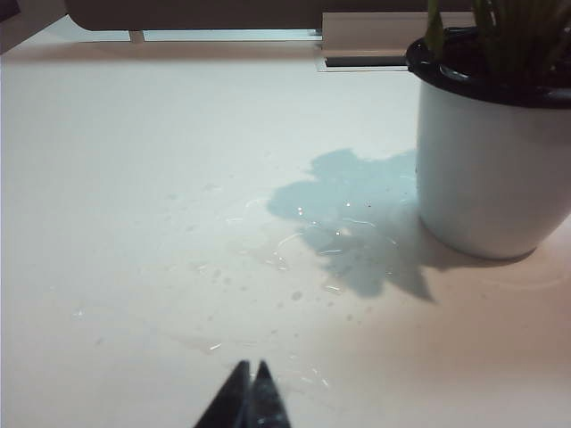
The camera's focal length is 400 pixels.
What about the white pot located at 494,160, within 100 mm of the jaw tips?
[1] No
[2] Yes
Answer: 1
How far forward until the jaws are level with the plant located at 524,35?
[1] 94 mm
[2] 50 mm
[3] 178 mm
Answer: 3
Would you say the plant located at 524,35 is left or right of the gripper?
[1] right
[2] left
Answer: 1
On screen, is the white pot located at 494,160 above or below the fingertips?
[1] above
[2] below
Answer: 1
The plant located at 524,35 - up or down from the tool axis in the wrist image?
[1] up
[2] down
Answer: 1
